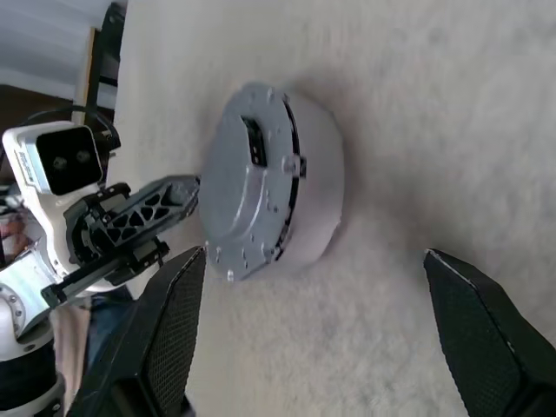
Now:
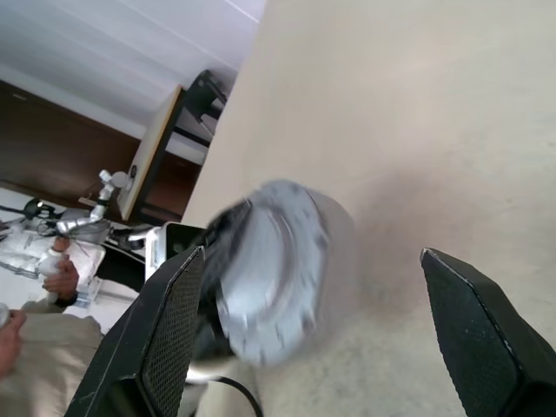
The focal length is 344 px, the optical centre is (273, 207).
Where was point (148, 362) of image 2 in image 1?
on the gripper
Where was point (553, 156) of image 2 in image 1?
out of view
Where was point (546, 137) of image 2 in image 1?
out of view
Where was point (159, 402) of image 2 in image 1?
on the gripper
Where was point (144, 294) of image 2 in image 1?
on the gripper
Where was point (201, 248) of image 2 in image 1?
on the gripper
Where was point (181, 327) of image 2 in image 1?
on the gripper
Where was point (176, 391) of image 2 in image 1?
on the gripper
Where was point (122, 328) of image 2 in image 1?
on the gripper
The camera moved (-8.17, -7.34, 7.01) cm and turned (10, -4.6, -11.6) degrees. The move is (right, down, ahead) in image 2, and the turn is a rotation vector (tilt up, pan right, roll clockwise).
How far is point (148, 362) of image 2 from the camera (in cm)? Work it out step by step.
Same point in image 1: it moves with the camera, so can't triangulate
Estimated depth ≈ 6.3 cm
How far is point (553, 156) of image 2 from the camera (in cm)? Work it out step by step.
Same point in image 1: out of view, so can't triangulate
Estimated depth ≈ 14.2 cm
